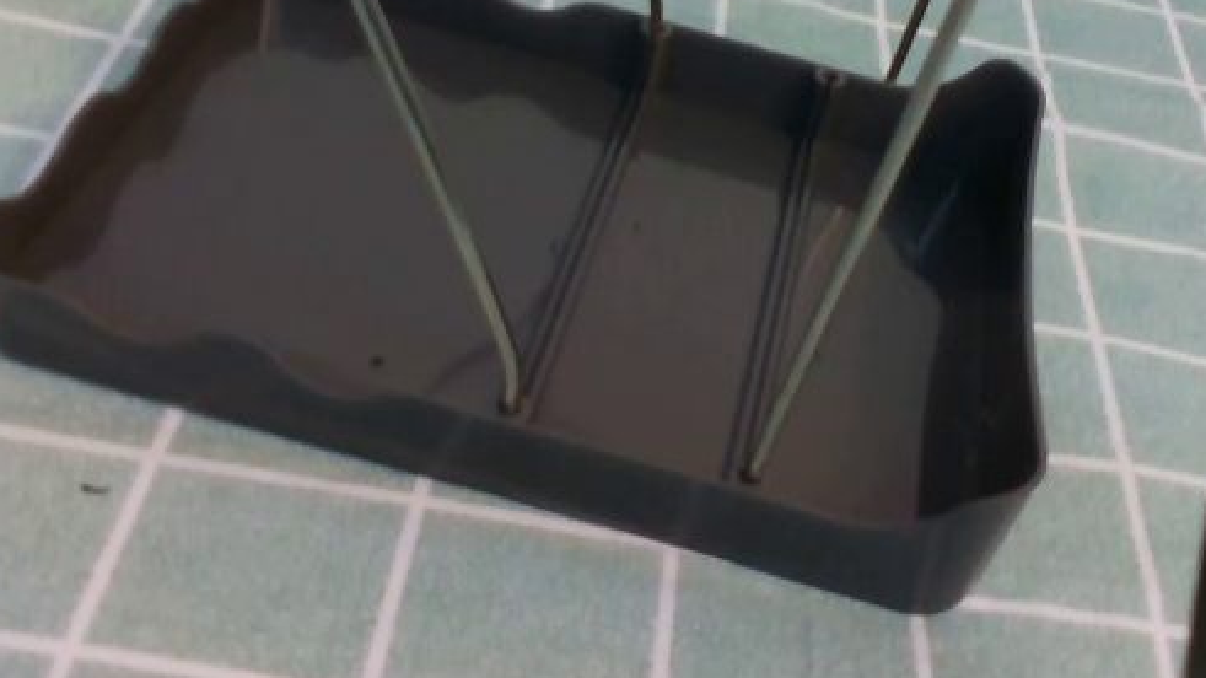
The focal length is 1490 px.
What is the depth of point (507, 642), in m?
0.29
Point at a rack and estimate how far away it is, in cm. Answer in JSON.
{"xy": [308, 364], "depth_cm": 29.7}
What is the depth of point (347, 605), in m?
0.28
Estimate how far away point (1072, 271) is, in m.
0.41
